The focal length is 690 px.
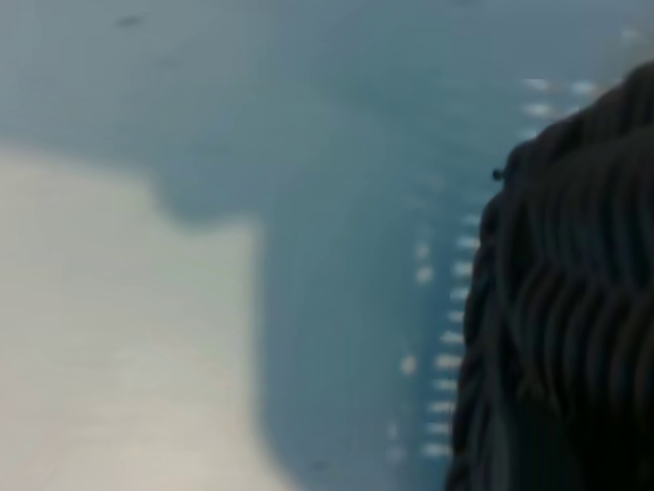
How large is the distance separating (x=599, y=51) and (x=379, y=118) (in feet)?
0.200

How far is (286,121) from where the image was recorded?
0.539 feet

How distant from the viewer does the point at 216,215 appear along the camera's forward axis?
0.166 m

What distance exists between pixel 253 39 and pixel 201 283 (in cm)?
5.9

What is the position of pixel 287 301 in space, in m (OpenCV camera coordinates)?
(-0.010, 0.014, 0.174)

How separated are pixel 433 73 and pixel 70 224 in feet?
0.307

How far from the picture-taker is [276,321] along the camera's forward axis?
0.175m

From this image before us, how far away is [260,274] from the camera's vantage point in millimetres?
171

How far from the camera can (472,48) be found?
0.558ft

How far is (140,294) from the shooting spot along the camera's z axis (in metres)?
0.166

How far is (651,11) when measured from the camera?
17.8cm

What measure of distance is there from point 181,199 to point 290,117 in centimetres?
3.2

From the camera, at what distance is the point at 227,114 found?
161mm

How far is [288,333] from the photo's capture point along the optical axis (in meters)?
0.176

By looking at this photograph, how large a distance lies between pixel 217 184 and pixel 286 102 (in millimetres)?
25

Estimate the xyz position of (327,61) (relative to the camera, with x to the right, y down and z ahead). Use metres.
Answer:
(0.000, -0.044, 0.163)

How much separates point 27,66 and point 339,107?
0.071m

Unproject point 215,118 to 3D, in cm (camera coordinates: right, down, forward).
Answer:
(-2.6, -3.0, 16.1)
